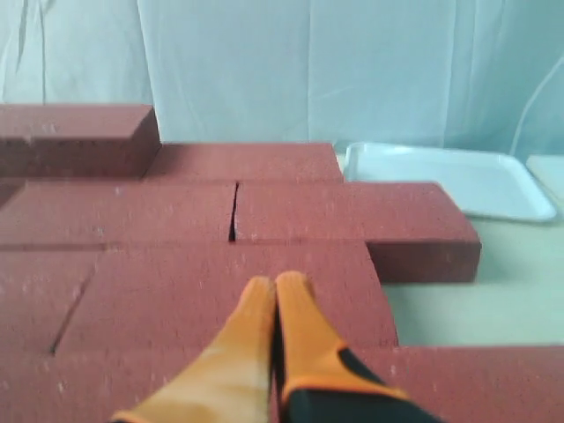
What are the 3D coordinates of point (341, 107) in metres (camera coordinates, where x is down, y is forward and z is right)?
(-0.137, 0.693, 0.097)

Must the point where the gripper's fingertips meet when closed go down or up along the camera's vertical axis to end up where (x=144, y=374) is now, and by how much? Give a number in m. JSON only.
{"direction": "down", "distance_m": 0.081}

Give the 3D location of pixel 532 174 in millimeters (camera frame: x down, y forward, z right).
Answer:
(-29, 656, 377)

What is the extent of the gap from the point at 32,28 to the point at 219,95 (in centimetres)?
27.4

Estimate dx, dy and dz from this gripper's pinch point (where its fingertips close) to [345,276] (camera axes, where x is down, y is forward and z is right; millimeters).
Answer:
(37, 242, 55)

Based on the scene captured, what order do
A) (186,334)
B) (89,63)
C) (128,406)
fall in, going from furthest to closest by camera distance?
(89,63) > (186,334) > (128,406)

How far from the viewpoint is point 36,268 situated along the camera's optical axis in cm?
36.5

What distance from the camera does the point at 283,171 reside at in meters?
0.535

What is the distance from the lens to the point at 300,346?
0.267 feet

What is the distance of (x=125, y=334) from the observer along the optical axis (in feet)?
1.011

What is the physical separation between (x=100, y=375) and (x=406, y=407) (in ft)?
0.858

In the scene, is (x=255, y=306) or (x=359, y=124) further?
(x=359, y=124)

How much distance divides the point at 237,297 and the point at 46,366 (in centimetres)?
13.4

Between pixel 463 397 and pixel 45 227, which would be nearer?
pixel 463 397

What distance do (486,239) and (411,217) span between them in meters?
0.121

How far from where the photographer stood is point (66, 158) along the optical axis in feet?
1.578

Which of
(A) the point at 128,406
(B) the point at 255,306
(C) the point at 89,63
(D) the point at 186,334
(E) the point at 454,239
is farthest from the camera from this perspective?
(C) the point at 89,63

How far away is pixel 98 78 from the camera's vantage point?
2.147 ft

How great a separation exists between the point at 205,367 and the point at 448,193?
1.891 feet

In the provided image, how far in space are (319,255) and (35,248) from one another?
0.253m

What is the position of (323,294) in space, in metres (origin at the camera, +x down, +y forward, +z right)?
(0.080, 0.342, 0.034)

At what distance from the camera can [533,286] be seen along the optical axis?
1.417 ft

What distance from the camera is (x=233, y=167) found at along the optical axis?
53.9cm

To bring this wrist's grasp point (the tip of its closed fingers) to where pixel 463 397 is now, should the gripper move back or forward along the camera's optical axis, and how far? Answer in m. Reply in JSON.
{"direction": "forward", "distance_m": 0.141}

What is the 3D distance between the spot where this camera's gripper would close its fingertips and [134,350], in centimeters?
21.5

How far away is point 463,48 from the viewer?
2.127 ft
